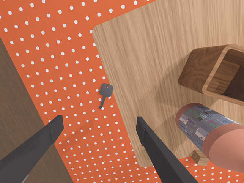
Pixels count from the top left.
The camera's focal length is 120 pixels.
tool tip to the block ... 254 mm
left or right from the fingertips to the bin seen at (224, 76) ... Right
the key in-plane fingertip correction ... Right by 4 mm and up by 12 mm
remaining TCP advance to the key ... 98 mm
